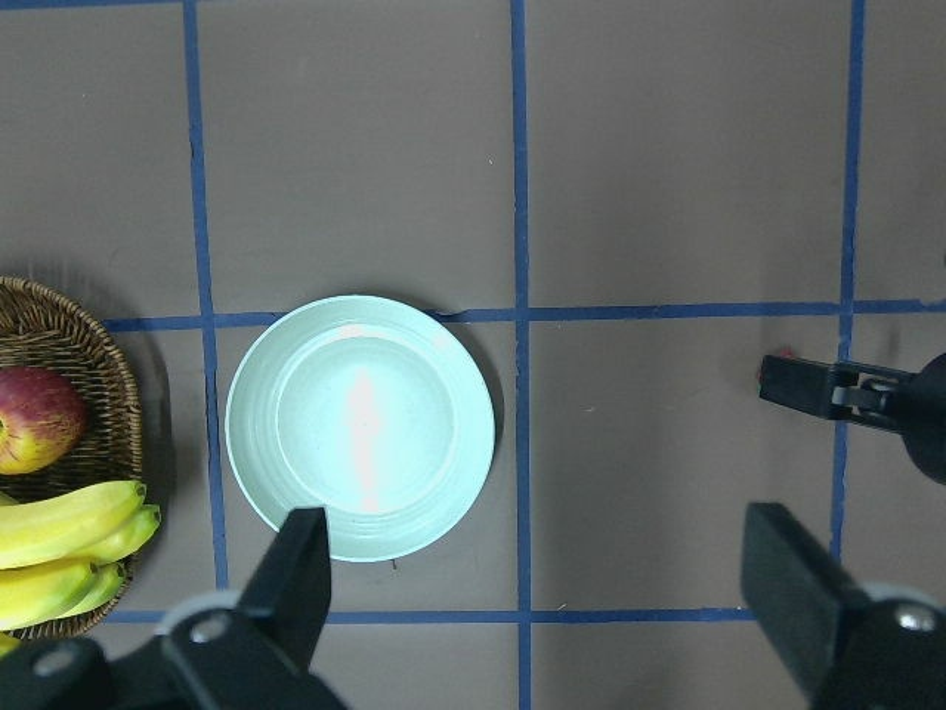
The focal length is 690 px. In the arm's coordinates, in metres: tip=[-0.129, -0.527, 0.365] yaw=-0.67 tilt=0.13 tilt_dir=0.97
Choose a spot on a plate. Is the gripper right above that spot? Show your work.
Plate: pixel (359, 407)
Where the gripper would land: (516, 365)
Gap right in the picture ≈ -0.118 m
Gap up in the picture ≈ -0.030 m
Picture right, in the arm's axes = (cos(yaw), sin(yaw)) = (cos(-0.67), sin(-0.67)) = (0.784, -0.621)
Picture up, in the arm's axes = (-sin(yaw), cos(yaw)) = (0.621, 0.784)
Move = gap right × picture right + gap up × picture up = -0.118 × (0.784, -0.621) + (-0.030) × (0.621, 0.784) = (-0.111, 0.050) m
Target = tip + move = (-0.129, -0.527) + (-0.111, 0.050) = (-0.240, -0.477) m
Length of the move = √((-0.111)² + 0.050²) = 0.122 m
Lined up (within 0.02 m)? 0.122 ≥ 0.02, so no
